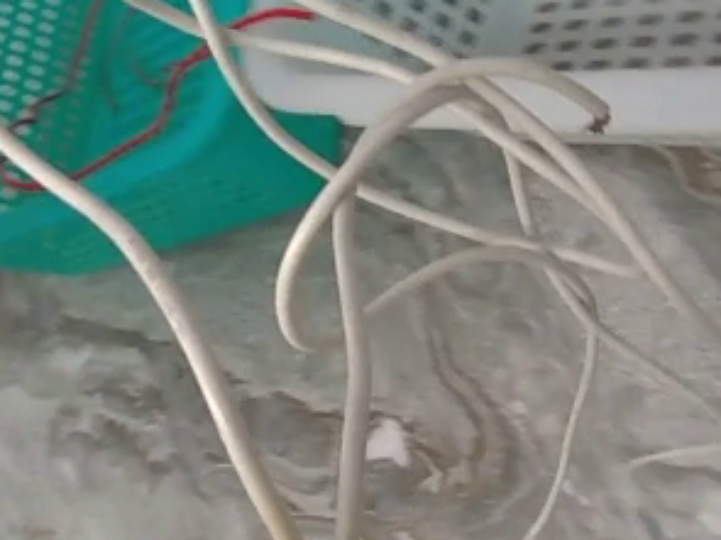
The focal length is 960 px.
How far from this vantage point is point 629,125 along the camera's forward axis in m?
0.234

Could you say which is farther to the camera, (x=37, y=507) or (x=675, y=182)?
(x=37, y=507)

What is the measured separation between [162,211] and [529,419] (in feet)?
0.605

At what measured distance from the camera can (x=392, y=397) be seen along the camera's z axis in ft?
1.240

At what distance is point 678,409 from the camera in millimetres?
308

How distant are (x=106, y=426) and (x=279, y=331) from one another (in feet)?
0.385

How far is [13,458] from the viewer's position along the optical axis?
0.519m

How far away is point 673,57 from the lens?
0.348 m

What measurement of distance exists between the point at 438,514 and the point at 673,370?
98mm

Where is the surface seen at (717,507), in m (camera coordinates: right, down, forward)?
(0.107, 0.071, 0.290)

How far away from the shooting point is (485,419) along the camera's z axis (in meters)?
0.349

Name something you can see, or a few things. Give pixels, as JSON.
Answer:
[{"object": "red cable", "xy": [172, 91]}]

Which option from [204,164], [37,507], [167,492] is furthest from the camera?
[37,507]

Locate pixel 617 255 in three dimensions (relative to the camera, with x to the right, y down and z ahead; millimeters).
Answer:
(90, -5, 340)

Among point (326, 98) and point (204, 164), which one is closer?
point (326, 98)

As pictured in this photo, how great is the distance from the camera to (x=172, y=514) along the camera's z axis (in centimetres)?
42.9

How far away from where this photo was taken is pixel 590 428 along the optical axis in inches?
12.75

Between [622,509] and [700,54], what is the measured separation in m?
0.161
